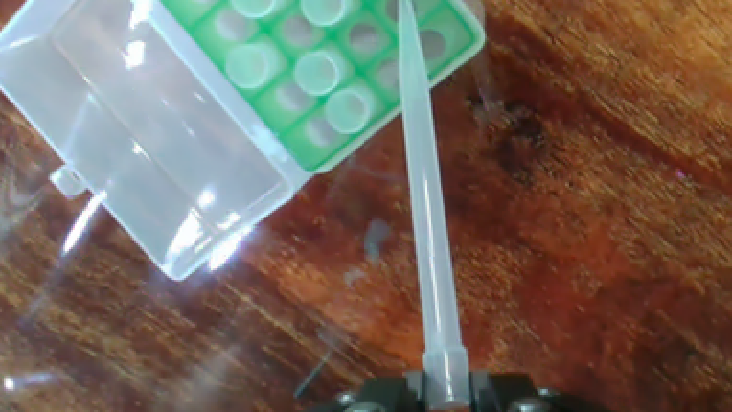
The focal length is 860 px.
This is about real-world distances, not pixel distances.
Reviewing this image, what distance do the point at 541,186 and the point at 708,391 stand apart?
148mm

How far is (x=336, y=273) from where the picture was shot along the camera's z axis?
1.588ft

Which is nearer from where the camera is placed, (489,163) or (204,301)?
(489,163)

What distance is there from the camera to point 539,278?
46.5cm

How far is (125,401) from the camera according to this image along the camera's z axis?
0.527 metres

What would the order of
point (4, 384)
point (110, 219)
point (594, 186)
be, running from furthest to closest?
point (4, 384)
point (110, 219)
point (594, 186)

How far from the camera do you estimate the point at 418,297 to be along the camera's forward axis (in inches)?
18.94

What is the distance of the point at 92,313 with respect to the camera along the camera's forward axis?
51.5 cm

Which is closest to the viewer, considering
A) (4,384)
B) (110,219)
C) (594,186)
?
(594,186)

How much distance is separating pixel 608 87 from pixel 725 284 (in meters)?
0.124

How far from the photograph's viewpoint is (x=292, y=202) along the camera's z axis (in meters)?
0.476

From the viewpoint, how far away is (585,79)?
430 mm

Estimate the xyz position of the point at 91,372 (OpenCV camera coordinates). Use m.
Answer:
(-0.156, 0.094, 0.525)

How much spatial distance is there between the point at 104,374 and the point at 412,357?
0.584 ft

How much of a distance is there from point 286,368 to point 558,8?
25.1 centimetres

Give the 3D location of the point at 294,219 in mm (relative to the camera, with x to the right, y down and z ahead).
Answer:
(-39, 7, 479)

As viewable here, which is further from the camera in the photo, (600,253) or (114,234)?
(114,234)

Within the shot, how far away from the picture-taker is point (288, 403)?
0.512m

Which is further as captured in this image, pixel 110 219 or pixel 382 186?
pixel 110 219

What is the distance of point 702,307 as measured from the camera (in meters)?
0.454

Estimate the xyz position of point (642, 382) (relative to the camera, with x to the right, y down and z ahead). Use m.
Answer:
(0.152, 0.097, 0.472)

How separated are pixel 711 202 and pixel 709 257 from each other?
1.21 inches
